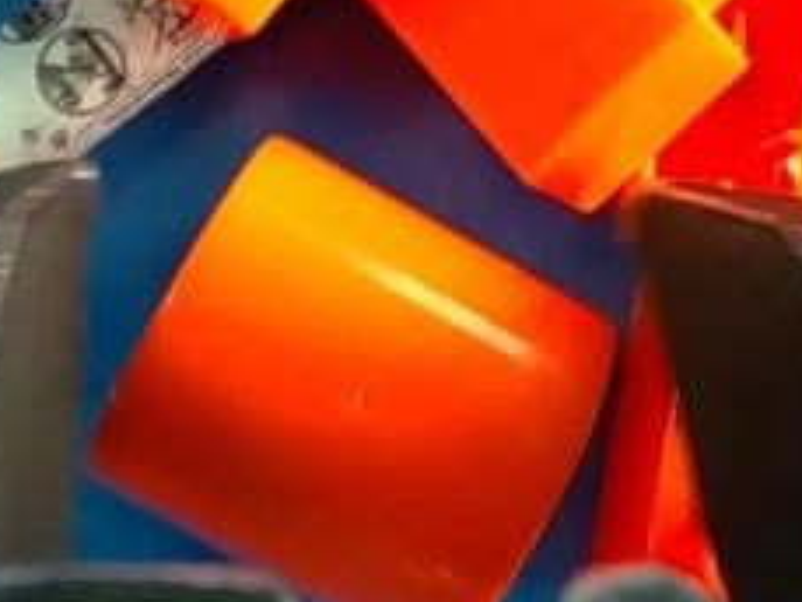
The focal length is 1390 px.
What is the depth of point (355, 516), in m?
0.107
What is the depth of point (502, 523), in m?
0.105
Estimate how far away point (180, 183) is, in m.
0.134
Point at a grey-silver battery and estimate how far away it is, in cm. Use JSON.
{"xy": [110, 36], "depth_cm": 11.9}
